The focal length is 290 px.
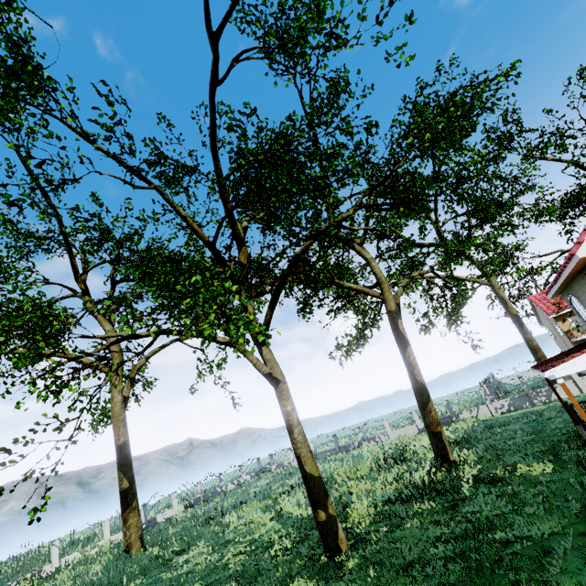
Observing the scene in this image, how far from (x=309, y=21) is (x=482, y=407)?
29.9m

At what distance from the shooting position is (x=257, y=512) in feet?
62.6

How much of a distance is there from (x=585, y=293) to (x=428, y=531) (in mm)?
11764

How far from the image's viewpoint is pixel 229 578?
10.6 m

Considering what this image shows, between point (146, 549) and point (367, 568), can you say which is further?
point (146, 549)

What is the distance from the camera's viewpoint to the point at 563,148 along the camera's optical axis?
21094 mm

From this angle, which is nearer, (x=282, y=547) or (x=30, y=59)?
(x=30, y=59)

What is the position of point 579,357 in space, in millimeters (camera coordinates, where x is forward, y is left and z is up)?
(9562, -9338, -2107)

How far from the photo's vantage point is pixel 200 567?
12805 mm

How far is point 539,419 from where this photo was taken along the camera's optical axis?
1797 centimetres

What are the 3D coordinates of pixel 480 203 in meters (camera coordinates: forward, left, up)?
(34.00, -21.73, 10.36)

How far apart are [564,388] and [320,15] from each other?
14086mm

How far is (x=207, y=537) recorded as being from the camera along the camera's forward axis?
16703 mm

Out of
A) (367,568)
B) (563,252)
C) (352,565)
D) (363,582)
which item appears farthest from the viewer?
(563,252)

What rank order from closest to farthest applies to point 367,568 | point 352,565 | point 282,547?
point 367,568 → point 352,565 → point 282,547

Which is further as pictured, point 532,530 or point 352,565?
point 352,565

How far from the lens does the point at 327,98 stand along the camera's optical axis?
46.0 feet

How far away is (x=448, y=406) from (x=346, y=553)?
22.4 m

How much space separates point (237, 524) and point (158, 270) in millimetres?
15699

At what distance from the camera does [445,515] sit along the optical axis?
9.63 metres

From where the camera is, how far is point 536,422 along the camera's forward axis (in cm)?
1792

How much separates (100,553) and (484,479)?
85.7 feet

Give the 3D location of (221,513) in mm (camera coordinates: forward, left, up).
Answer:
(21953, 5385, -16499)
